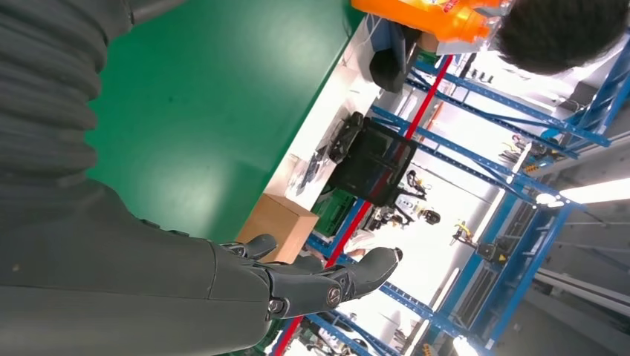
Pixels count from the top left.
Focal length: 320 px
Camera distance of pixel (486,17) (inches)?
22.9 in
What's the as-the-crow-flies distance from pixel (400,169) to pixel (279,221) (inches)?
52.4 in
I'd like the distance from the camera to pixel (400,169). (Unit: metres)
1.947 m
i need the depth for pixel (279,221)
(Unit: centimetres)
77.5 cm
